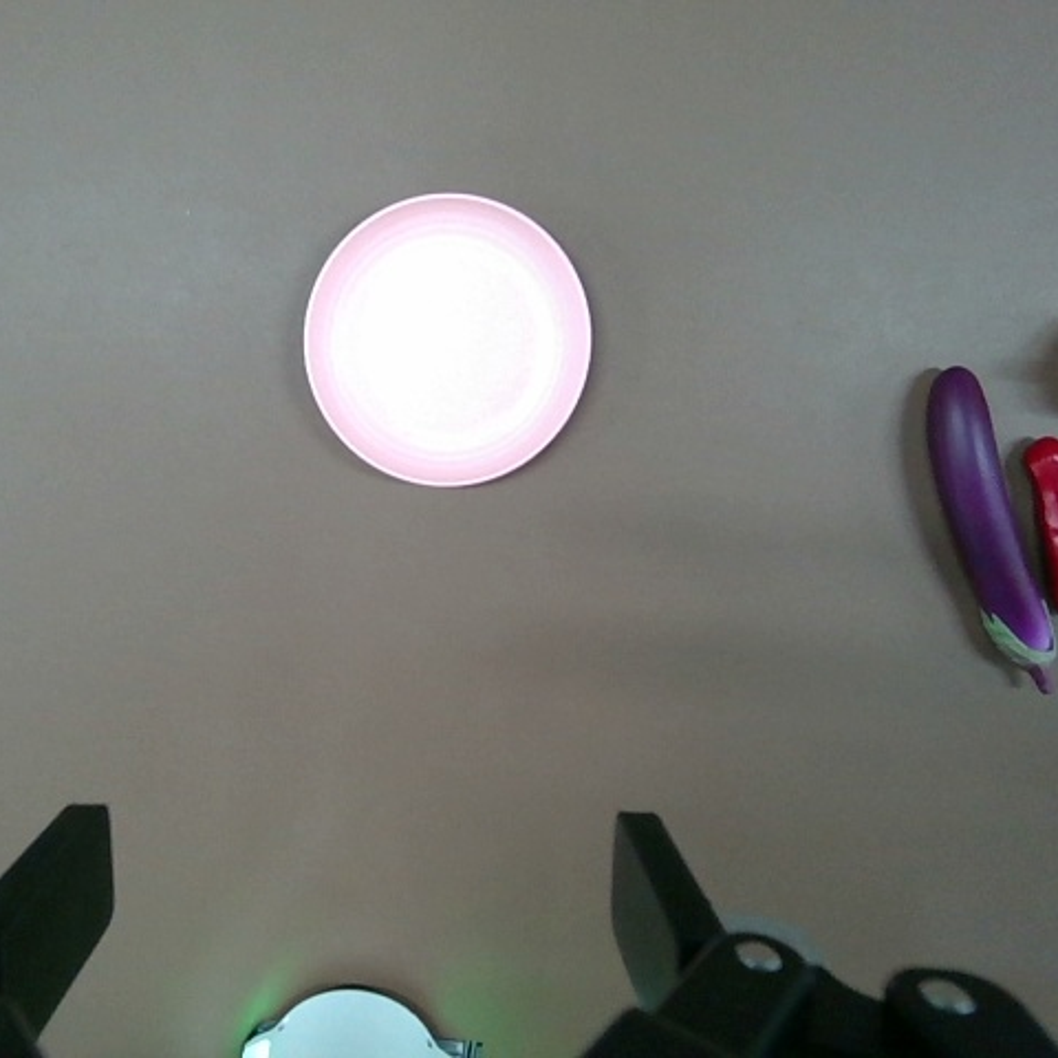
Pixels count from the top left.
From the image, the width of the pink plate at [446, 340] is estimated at 19.7 centimetres.
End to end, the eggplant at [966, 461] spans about 22.9 centimetres.
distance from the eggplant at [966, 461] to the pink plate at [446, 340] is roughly 36.7 centimetres
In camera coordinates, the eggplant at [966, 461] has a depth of 58.0 centimetres.
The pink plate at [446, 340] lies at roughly 60.7 centimetres from the camera.
